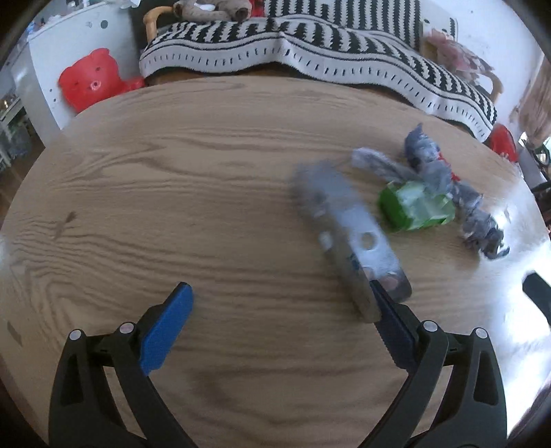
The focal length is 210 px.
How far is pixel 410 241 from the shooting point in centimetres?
14.2

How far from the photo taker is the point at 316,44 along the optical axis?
51.4 centimetres

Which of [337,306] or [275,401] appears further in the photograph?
[337,306]

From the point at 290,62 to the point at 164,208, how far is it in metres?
0.691

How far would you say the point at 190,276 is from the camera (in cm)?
12.3

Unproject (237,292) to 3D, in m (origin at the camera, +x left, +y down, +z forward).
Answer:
(0.023, 0.041, 0.120)

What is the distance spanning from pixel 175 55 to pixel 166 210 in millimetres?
829

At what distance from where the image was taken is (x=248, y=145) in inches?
7.27

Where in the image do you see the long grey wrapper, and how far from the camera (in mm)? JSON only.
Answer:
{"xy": [348, 237], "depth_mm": 114}

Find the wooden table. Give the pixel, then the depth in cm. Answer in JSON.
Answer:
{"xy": [172, 193], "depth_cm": 15.5}

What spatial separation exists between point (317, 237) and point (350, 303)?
4.9cm

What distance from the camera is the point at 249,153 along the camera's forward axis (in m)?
0.180

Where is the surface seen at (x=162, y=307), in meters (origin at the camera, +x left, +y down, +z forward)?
(0.053, 0.039, 0.083)

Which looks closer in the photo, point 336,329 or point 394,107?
point 336,329

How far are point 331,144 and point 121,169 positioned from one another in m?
0.215

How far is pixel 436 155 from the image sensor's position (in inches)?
5.83

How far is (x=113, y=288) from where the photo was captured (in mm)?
113

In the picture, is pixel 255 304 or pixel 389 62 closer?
pixel 255 304

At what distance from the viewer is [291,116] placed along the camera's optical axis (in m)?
0.214
